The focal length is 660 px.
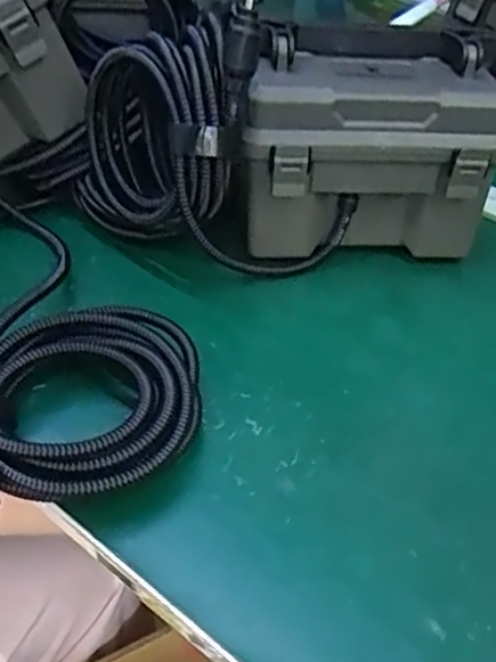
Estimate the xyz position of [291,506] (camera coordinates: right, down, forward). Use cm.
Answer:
(2.2, 8.8, 32.2)

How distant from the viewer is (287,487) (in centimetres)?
33.0

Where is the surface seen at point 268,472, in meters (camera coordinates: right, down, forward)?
(0.011, 0.074, 0.338)

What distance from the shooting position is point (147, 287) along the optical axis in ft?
1.514

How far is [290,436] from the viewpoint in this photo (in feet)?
1.164

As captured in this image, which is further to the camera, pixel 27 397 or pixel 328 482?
pixel 27 397

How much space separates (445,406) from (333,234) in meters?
0.165

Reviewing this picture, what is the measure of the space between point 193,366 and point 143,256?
144 millimetres

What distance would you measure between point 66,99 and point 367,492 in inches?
13.37

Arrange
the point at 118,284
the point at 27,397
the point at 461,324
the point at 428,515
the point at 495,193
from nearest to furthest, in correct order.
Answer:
the point at 428,515 → the point at 27,397 → the point at 461,324 → the point at 118,284 → the point at 495,193

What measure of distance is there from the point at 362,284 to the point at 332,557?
21.8 cm

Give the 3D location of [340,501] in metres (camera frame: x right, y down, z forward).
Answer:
(0.047, 0.086, 0.324)

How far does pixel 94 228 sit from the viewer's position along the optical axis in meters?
0.504

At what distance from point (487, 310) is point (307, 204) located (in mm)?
138

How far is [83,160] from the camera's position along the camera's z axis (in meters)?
0.491

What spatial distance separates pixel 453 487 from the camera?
0.330 m

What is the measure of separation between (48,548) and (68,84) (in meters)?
0.331

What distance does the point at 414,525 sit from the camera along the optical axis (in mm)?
311

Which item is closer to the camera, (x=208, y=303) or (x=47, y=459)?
(x=47, y=459)

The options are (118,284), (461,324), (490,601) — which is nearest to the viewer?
(490,601)

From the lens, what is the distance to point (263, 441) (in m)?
0.355

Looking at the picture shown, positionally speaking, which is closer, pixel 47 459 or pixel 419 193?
pixel 47 459

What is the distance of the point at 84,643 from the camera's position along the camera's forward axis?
1.648 feet
